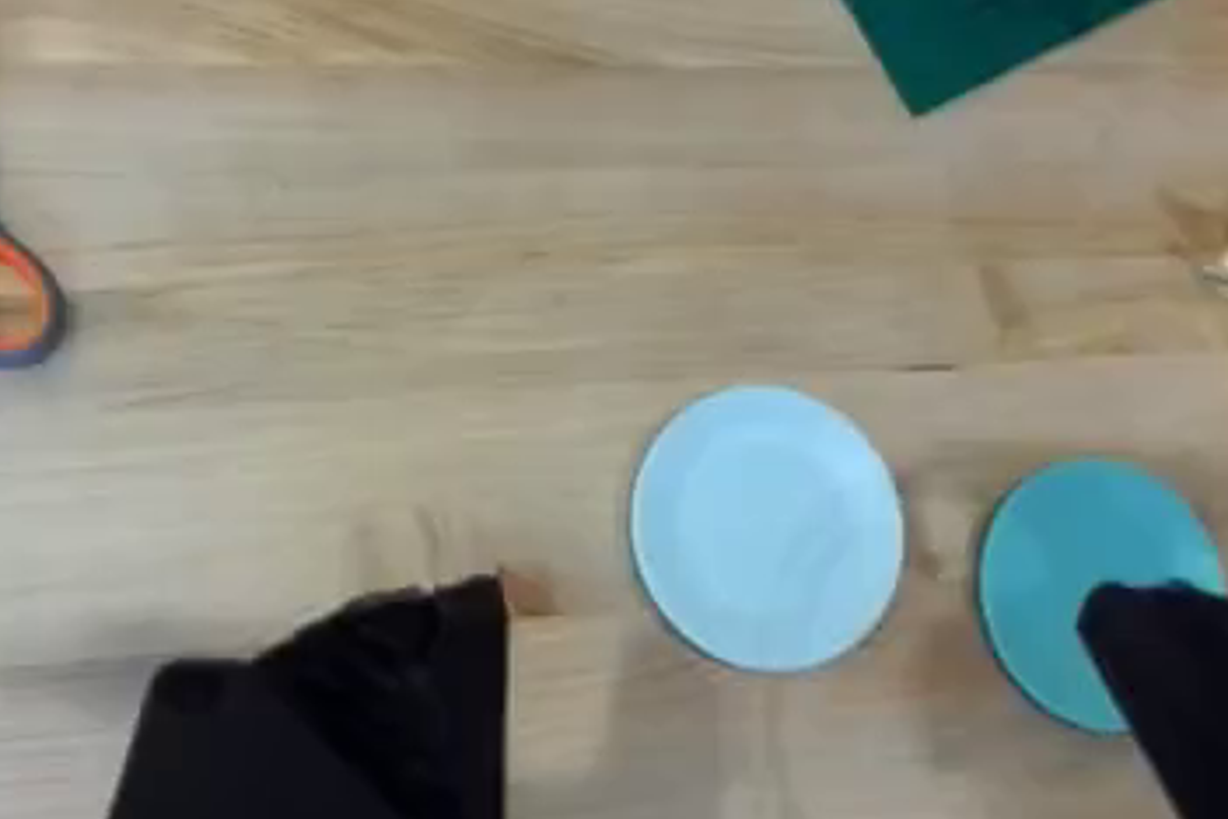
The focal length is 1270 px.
> Estimate the plate at (764,523)'s real width, not how big it looks in the image. Answer in cm.
11.3 cm
> Checking: how far is the plate at (764,523) from my camera right now (cm)?
51.2 cm
